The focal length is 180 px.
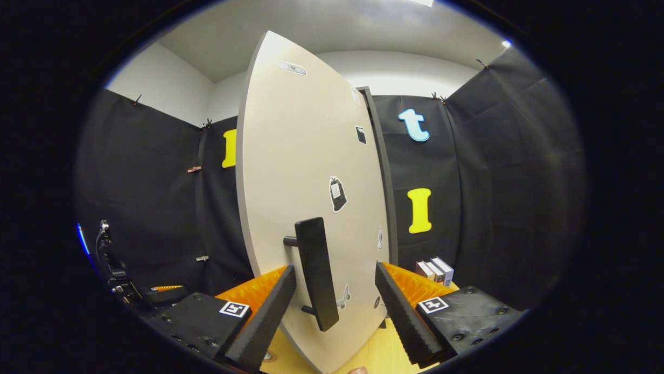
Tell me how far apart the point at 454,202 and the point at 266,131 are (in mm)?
1190

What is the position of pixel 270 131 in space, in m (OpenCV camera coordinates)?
(-0.059, -0.061, 0.152)

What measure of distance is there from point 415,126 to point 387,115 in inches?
8.29

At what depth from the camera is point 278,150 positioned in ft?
0.517

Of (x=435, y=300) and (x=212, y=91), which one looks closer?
(x=435, y=300)

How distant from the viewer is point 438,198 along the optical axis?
0.956m

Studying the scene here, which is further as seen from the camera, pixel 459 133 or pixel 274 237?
pixel 459 133

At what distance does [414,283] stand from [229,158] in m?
1.110

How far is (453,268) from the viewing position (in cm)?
89.3

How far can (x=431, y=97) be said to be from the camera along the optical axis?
1.098 metres

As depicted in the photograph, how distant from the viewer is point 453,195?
94.2 cm

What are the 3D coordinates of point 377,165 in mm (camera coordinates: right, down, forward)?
(114, -60, 415)

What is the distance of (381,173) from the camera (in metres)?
0.422

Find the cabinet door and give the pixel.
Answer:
(306, 195)

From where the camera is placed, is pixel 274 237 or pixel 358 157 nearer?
pixel 274 237

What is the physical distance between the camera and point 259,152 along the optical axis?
139mm

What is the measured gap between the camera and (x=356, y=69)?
1.248 m

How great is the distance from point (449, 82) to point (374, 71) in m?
0.883
